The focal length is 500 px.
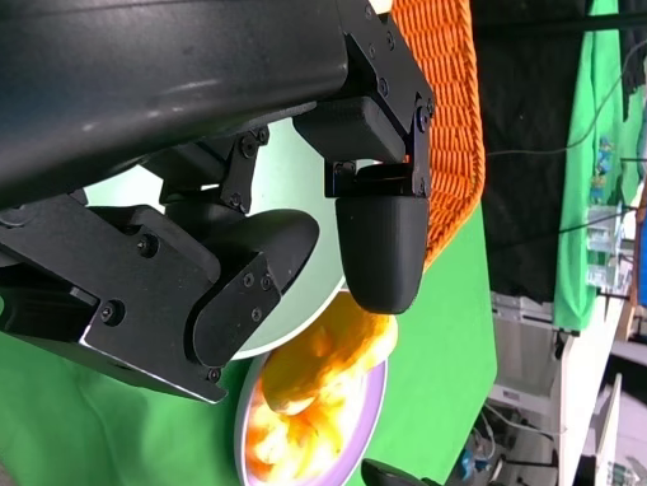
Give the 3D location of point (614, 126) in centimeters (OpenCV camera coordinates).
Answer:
(66.8, -26.7, 108.7)

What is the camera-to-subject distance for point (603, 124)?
3.274 ft

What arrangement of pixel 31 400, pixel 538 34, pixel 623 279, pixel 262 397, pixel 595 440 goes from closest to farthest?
pixel 31 400
pixel 262 397
pixel 538 34
pixel 623 279
pixel 595 440

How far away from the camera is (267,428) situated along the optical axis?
392 millimetres

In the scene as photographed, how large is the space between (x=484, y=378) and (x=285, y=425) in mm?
521

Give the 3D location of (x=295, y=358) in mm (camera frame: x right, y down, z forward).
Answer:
(-19, 80, 355)

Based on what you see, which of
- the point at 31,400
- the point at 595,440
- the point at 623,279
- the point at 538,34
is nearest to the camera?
the point at 31,400

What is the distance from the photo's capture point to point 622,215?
1000 mm

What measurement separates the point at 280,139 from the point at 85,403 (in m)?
0.211

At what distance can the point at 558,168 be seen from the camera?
37.36 inches

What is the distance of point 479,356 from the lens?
0.793m

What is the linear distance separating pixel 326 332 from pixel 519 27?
76.2cm

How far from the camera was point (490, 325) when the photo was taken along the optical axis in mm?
810

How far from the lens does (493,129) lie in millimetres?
990

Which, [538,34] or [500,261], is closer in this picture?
[538,34]

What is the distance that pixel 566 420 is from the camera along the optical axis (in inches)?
50.82

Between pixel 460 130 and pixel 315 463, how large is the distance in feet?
1.099

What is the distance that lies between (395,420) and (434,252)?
27.5 centimetres

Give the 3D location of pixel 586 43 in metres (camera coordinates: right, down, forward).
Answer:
(0.459, -0.347, 0.823)

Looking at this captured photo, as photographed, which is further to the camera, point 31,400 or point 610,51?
point 610,51

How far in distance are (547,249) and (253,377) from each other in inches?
34.17

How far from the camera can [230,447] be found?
39.8cm
